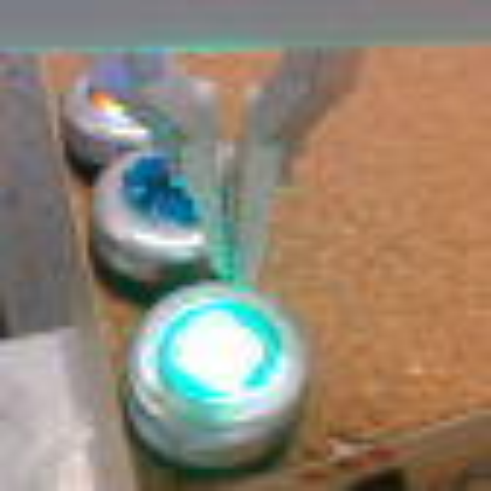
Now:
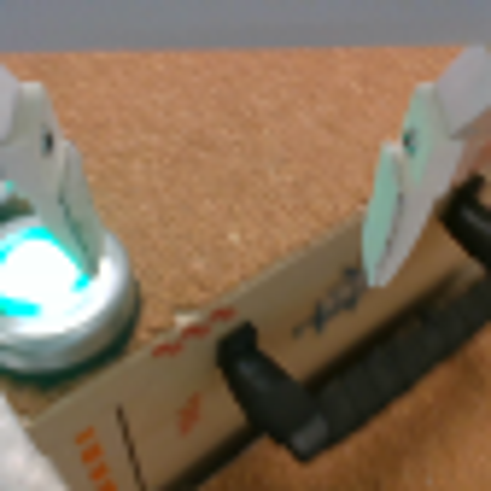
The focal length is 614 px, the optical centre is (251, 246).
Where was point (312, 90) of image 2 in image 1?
out of view
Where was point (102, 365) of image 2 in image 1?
[245, 476]
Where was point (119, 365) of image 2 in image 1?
[262, 480]
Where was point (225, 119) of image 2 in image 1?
[429, 232]
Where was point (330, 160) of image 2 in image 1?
out of view
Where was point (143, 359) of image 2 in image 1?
[285, 479]
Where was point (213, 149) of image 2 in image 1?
[411, 261]
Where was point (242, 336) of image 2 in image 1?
[389, 481]
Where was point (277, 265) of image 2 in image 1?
[460, 420]
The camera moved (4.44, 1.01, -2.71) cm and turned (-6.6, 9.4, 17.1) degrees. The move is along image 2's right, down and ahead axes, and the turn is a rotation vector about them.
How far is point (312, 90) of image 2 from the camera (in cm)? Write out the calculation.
Same point in image 1: out of view, so can't triangulate
Depth ~ 37.7 cm
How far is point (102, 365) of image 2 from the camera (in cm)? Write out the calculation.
Same point in image 1: (245, 476)
Lens distortion: small
Corrected for the turn = (245, 476) rotated by (6.6, -9.4, -17.1) degrees = (203, 407)
Disparity in x = 203 - 102 = 101 px
Pixels from centre = 203 - 251 = -48 px
Depth = (focal length * move right - pixels from centre * move ahead) / disparity = (614 * 4.44 - (-48) * (-2.71)) / 101 = (2726.16 - 130.08) / 101 = 2596.08 / 101 = 25.7 cm
